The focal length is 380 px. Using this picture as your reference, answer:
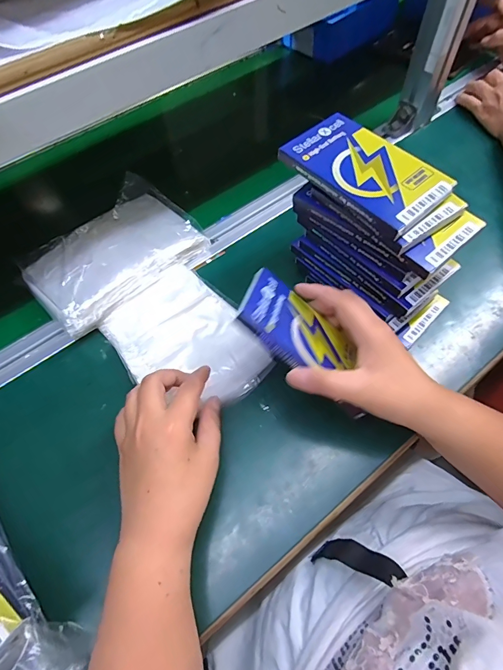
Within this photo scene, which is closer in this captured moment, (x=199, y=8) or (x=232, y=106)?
(x=199, y=8)

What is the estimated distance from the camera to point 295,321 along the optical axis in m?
0.327

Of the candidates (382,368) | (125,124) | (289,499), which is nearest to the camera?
(382,368)

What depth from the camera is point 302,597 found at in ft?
1.145

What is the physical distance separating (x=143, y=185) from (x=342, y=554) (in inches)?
18.17

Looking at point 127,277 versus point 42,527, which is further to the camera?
point 127,277

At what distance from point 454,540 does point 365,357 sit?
0.628 feet

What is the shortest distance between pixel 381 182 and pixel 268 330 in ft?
0.511

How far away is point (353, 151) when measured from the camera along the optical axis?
335 millimetres

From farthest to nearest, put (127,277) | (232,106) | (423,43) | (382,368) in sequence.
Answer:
(232,106)
(423,43)
(127,277)
(382,368)

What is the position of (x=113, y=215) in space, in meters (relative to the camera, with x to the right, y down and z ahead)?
(-0.167, -0.144, 0.461)

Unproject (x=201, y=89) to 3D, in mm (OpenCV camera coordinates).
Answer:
(-96, -467, 723)

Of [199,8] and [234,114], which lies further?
[234,114]

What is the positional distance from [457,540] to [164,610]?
10.03 inches

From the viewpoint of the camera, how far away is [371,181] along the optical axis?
31.8 centimetres

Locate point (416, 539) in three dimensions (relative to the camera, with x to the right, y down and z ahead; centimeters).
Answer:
(15.0, 18.6, 34.7)

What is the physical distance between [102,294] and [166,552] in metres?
0.256

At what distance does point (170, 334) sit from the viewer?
396 mm

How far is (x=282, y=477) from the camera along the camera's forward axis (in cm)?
33.9

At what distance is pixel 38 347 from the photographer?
0.420m

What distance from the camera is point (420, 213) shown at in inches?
11.92

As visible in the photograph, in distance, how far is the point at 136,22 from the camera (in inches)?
11.28

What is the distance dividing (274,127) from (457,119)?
0.397 m
